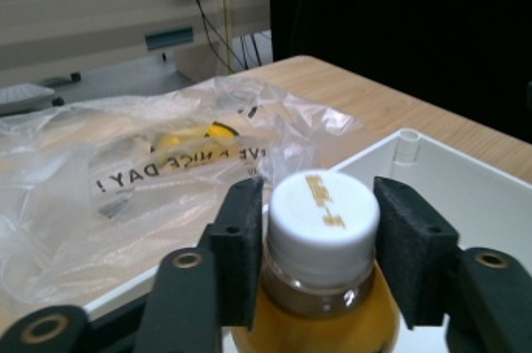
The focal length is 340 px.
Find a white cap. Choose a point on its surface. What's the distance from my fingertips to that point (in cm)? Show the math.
Where the fingertips would meet: at (311, 208), depth ≈ 11.4 cm
White cap: at (317, 248), depth ≈ 7.2 cm
Ahead = object depth - fingertip depth = 7.2 - 11.4 = -4.2 cm
Right of the fingertips ≈ -0.2 cm
Down from the fingertips ≈ 0.6 cm
Total distance = √(ahead² + right² + down²) = √((-4.2)² + (-0.2)² + 0.6²) = 4.2 cm
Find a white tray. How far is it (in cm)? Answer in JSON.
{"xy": [509, 219], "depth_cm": 25.0}
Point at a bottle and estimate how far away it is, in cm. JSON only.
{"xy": [326, 310], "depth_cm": 7.9}
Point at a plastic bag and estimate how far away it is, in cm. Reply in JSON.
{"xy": [93, 180], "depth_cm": 29.8}
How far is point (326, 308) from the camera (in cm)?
7.9
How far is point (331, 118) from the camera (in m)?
0.319
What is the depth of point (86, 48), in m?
1.232
